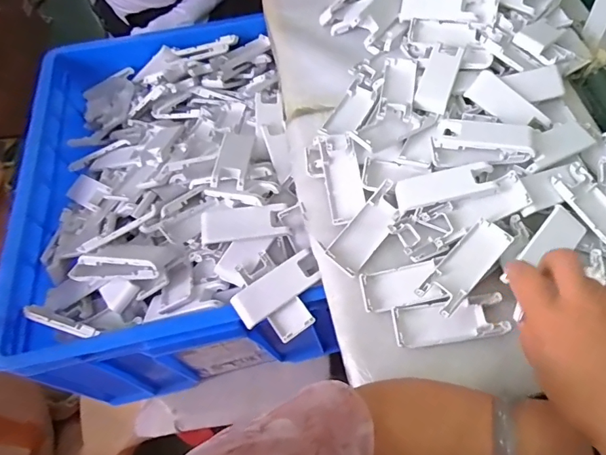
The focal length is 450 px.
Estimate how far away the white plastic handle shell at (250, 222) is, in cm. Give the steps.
Edges: (200, 238), (287, 228)
Actual span ≈ 10.0 cm
Span in pixels = √((287 - 200)² + (238 - 228)²) = 88 px
Distance from the camera = focal length · actual span / span in pixels = 450 · 10.0 / 88 = 51.1 cm
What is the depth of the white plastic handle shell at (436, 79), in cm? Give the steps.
Edges: (447, 49), (426, 112)
Actual span ≈ 7.9 cm
Span in pixels = √((447 - 426)² + (112 - 49)²) = 66 px
Distance from the camera = focal length · actual span / span in pixels = 450 · 7.9 / 66 = 53.9 cm
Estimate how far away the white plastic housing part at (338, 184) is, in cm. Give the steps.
Edges: (324, 133), (343, 224)
Actual span ≈ 10.2 cm
Span in pixels = √((343 - 324)² + (224 - 133)²) = 93 px
Distance from the camera = focal length · actual span / span in pixels = 450 · 10.2 / 93 = 49.4 cm
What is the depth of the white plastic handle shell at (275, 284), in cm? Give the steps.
Edges: (238, 314), (315, 260)
Actual span ≈ 10.3 cm
Span in pixels = √((315 - 238)² + (314 - 260)²) = 94 px
Distance from the camera = focal length · actual span / span in pixels = 450 · 10.3 / 94 = 49.3 cm
